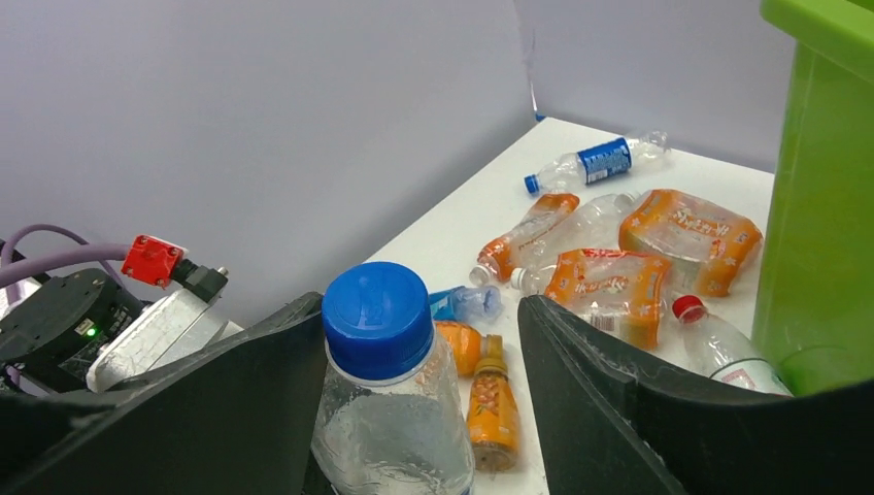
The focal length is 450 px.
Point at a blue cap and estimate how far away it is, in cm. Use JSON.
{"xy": [377, 322], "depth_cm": 11.3}
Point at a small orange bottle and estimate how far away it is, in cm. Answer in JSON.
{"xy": [493, 415], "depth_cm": 46.5}
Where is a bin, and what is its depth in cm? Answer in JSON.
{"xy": [814, 303], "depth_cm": 33.7}
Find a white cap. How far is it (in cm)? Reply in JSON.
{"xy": [519, 272], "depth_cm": 61.0}
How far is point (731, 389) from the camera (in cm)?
7.4
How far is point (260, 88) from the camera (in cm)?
62.3
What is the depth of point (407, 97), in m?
0.775
